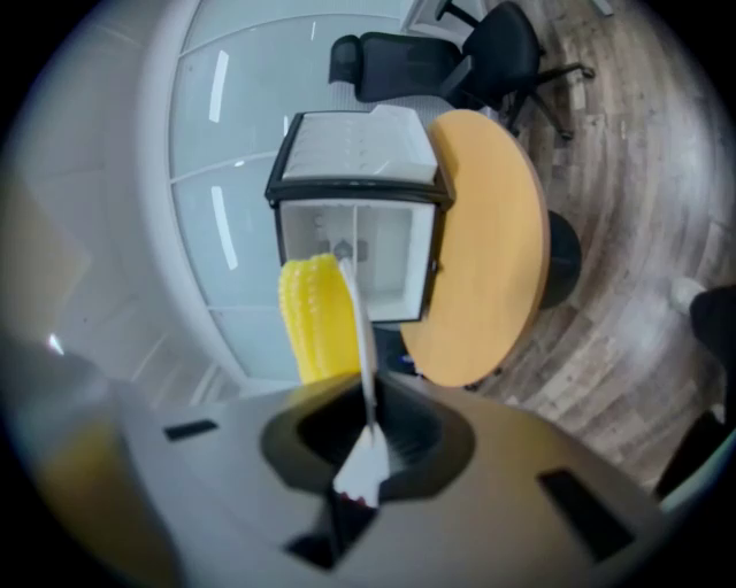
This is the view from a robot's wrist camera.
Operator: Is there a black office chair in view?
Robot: Yes, there is.
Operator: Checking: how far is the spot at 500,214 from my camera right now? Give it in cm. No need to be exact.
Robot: about 27 cm
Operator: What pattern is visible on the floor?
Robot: The floor has a wood-grain plank pattern in brownish-grey tones.
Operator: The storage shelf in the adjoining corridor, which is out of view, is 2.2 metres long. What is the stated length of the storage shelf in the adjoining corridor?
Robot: 2.2 metres.
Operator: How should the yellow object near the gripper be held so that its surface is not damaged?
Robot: Gently, with light, even pressure.
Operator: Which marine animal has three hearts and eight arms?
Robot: The octopus.
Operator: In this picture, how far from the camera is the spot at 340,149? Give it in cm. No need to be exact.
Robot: about 39 cm
